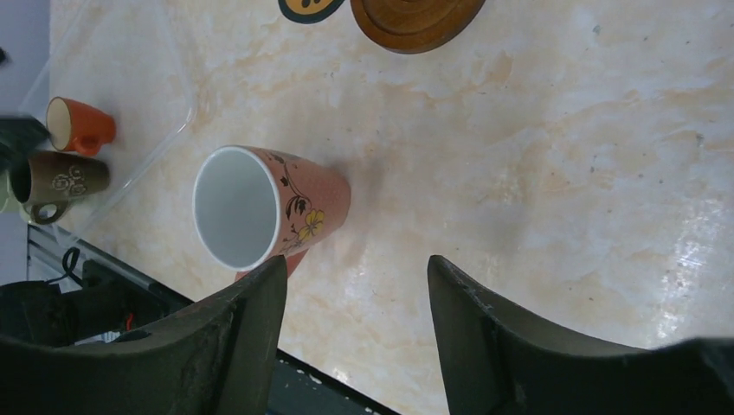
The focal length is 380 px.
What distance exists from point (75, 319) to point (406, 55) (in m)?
0.47

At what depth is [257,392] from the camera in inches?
4.21

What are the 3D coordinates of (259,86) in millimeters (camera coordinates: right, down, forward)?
(-104, -119, 360)

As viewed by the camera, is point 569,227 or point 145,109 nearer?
point 569,227

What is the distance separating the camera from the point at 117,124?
0.49 m

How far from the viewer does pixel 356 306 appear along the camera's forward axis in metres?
0.32

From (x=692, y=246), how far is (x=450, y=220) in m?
0.14

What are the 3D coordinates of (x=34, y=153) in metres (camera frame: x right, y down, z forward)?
(-0.383, -0.065, 0.425)

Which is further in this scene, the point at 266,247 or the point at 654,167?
the point at 266,247

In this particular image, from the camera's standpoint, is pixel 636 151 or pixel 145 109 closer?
pixel 636 151

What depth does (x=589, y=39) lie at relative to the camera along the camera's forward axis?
224 mm

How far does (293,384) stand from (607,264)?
11.45 inches

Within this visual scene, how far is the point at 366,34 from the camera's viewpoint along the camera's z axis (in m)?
0.29

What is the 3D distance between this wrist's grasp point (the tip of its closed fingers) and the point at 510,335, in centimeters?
8.3

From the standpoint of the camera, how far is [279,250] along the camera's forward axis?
234 mm

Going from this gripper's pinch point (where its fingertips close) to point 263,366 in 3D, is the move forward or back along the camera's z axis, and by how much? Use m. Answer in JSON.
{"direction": "back", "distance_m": 0.036}

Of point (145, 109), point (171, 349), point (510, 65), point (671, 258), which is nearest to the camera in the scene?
point (171, 349)

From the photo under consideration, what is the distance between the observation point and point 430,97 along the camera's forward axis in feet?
0.91

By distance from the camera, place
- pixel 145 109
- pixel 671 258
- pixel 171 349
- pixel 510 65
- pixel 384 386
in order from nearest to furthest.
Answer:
pixel 171 349
pixel 671 258
pixel 510 65
pixel 384 386
pixel 145 109

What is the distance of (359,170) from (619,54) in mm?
190

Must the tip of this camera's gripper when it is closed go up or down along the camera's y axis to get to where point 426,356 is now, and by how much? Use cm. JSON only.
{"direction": "down", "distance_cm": 9.5}

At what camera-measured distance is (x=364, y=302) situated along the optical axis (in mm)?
318

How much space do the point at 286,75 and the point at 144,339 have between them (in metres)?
0.31

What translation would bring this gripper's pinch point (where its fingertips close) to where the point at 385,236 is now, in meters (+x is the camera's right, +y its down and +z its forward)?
(0.019, 0.001, 0.155)

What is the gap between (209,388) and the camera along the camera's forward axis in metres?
0.07

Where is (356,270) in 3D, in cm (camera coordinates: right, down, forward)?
(-1.0, 5.1, 32.0)

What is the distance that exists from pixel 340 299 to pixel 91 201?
439 mm
